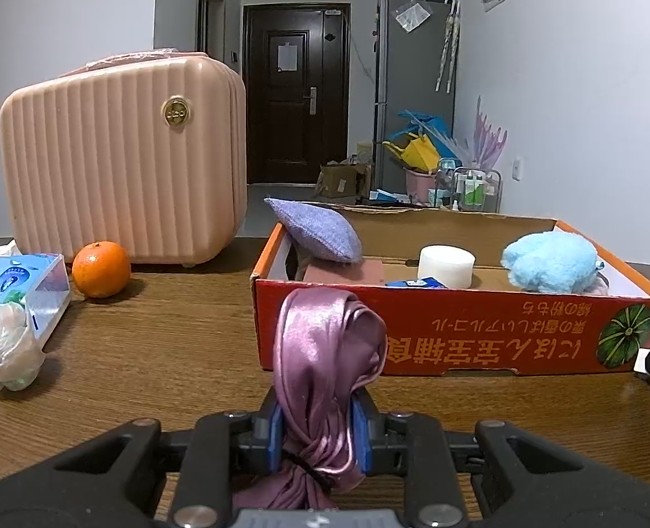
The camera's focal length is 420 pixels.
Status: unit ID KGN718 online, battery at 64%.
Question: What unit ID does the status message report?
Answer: The unit ID is KGN718.

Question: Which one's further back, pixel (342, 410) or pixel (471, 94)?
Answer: pixel (471, 94)

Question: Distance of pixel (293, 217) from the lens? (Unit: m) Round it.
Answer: 0.36m

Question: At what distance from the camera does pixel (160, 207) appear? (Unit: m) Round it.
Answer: 0.42m

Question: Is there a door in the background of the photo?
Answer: Yes, there is a dark door in the background.

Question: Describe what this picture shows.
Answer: A gripper holds a bunched, shiny mauve cloth above a wooden table with a ribbed pink case, an orange fruit, and an open red cardboard box holding a purple pouch, a white cylinder and a fluffy blue item.

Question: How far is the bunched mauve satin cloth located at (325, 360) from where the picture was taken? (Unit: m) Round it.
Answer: 0.13m

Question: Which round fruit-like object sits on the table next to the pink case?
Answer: An orange

